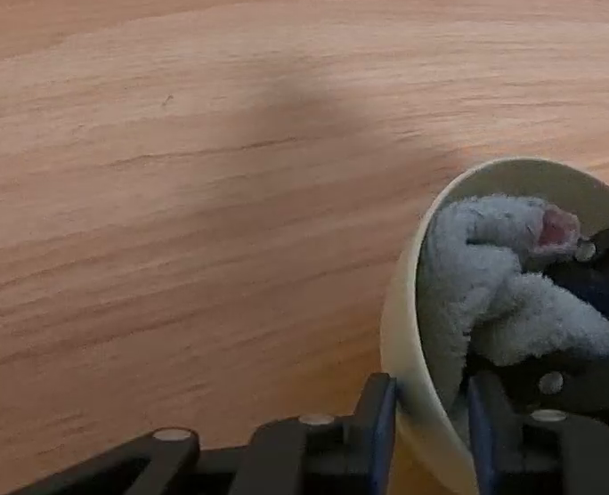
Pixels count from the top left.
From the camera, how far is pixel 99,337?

19.2cm

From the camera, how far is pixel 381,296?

23.0cm

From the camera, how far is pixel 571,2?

36.2cm

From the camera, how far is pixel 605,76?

34.0cm

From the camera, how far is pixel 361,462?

9.5cm

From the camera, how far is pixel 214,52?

25.2cm

